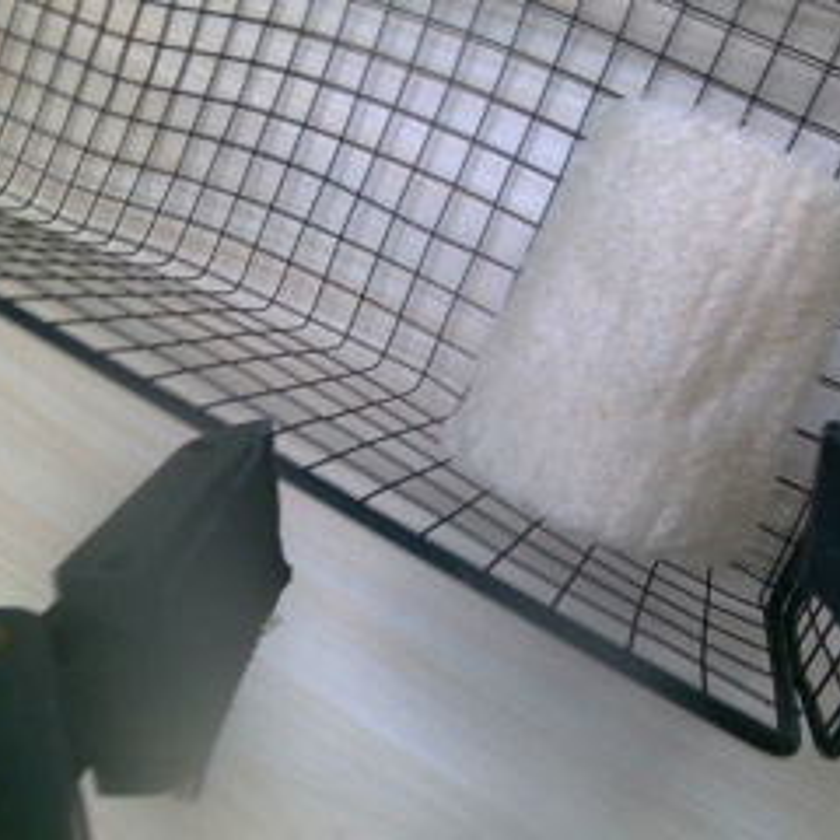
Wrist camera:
- Tell me if the white furry block would slide into a 100 mm opening without touching the sides.
- Yes
- From this vantage point, how far off is the white furry block? Give it in mm. Answer in a sentence.
- Its depth is about 133 mm.
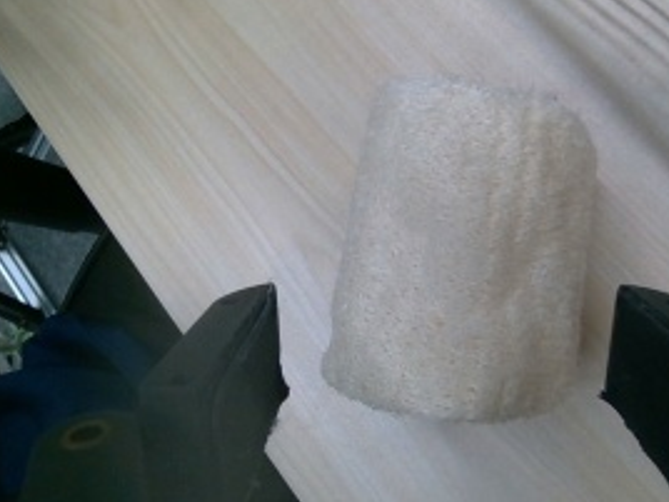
- Tell me if the loofah sponge would slide into a 100 mm opening without touching the sides.
- Yes
- From this vantage point, how far off is the loofah sponge? Give it in mm. Answer in a sentence.
- Its depth is about 120 mm.
